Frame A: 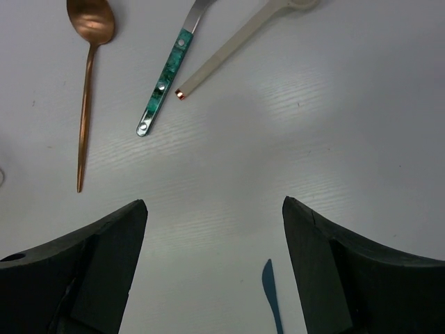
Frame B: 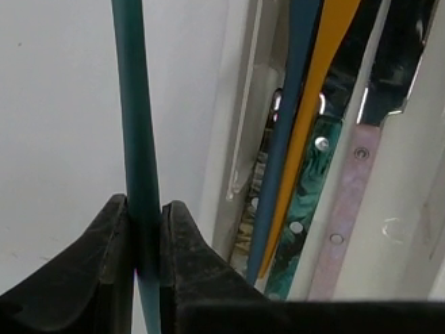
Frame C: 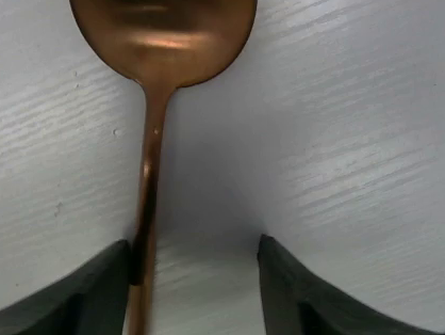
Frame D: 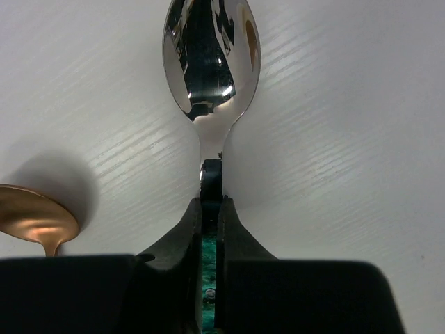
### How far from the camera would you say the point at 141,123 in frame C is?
13.7 centimeters

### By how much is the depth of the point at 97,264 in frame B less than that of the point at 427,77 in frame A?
17.1 centimeters

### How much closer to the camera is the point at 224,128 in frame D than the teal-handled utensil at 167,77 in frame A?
14.4 centimeters

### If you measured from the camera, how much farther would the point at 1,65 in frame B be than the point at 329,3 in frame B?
7.8 centimeters

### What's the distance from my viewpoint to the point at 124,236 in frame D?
15.9 centimeters

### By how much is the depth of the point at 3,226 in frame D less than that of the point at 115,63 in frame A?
15.0 centimeters

